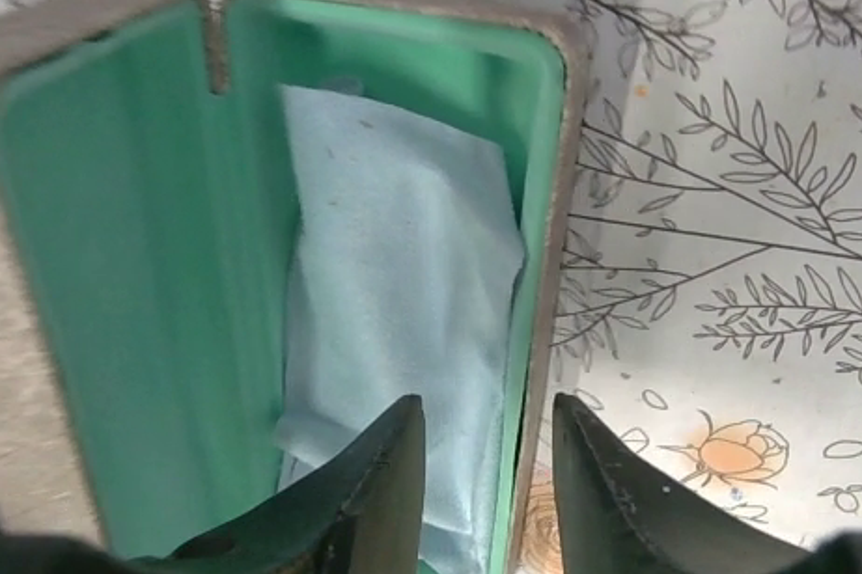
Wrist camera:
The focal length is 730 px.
Q: Is the gripper to the left of the teal case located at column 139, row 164 in the image?
a) No b) Yes
A: a
Q: Within 1.4 cm, is the end effector aimed at the light-blue cloth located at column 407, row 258?
a) No b) Yes
A: a
Q: How far away along the pointing direction is the light-blue cloth from the gripper fingertips?
A: 1.9 cm
